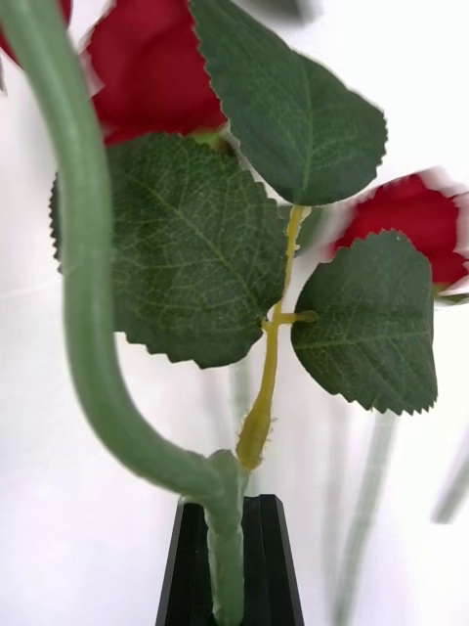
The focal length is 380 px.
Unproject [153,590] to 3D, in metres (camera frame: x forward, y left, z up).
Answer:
(0.237, 0.049, -0.174)

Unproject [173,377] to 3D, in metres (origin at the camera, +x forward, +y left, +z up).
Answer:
(0.241, 0.037, -0.040)

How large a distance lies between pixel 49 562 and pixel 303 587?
0.18m

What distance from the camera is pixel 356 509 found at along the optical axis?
292 mm

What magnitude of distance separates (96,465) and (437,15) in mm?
437

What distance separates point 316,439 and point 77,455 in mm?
162

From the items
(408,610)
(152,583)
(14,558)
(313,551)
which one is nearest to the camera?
(14,558)

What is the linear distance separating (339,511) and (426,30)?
0.40 meters

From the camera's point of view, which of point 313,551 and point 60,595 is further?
point 313,551

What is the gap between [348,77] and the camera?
0.29m

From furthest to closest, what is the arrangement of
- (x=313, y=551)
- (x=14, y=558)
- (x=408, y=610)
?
(x=408, y=610), (x=313, y=551), (x=14, y=558)

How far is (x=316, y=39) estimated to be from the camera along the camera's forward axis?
0.910ft

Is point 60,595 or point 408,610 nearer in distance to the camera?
point 60,595

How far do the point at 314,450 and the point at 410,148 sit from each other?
25.2 cm

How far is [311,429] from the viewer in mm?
277

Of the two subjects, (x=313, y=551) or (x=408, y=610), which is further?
(x=408, y=610)

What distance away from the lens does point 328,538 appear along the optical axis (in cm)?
28.4

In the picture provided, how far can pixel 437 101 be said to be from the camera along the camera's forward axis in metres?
0.32

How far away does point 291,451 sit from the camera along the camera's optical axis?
0.27m

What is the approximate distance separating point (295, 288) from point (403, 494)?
7.69 inches

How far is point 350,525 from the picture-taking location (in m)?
0.29

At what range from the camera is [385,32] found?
0.30 metres

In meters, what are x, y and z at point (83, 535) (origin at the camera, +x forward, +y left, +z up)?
(0.222, 0.087, -0.130)
